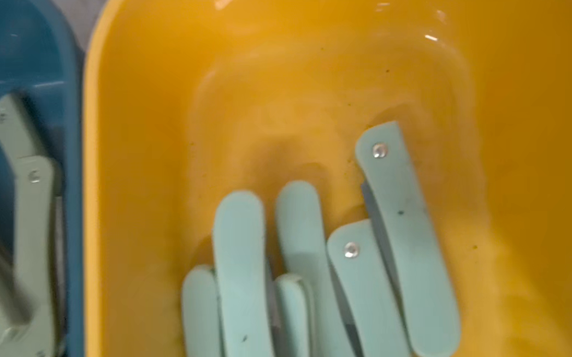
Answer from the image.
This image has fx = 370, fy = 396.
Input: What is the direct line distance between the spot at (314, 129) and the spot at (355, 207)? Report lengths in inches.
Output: It comes to 1.5 inches.
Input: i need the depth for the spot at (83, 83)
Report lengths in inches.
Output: About 5.1 inches.
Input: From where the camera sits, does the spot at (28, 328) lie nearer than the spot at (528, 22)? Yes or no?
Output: no
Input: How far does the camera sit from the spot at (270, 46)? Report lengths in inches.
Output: 7.2 inches from the camera.
